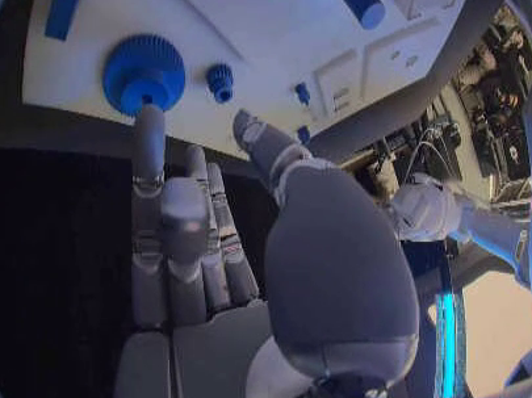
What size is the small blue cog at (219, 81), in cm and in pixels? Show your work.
True span ≈ 2.6 cm
Edge pixels: (219, 65), (219, 101)
Span in the image = 101 - 65 = 36 px
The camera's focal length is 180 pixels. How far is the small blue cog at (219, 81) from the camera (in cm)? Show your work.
Depth = focal length * true span / span in the image = 180 * 2.6 / 36 = 13.0 cm
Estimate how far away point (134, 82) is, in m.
0.087
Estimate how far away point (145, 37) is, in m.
0.081
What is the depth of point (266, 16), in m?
0.099
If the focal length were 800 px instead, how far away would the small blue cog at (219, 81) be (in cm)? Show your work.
Depth = focal length * true span / span in the image = 800 * 2.6 / 36 = 57.8 cm
